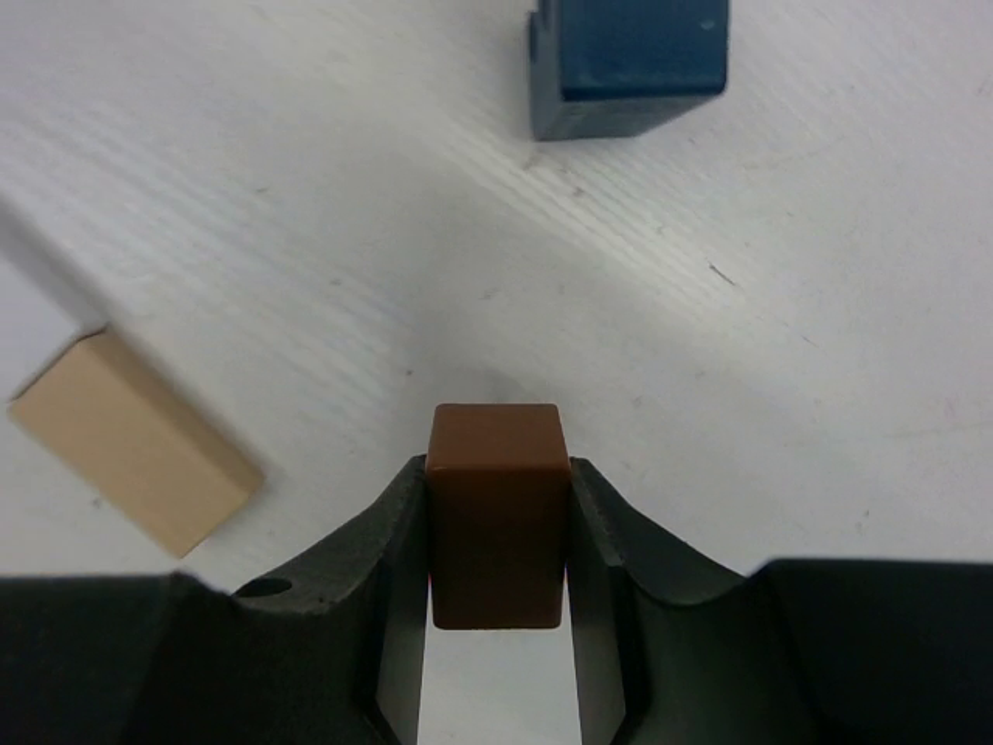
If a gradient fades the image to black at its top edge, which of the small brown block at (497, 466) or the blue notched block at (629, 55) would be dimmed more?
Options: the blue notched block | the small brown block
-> the blue notched block
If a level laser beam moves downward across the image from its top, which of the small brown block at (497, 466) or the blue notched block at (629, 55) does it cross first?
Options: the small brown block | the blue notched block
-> the blue notched block
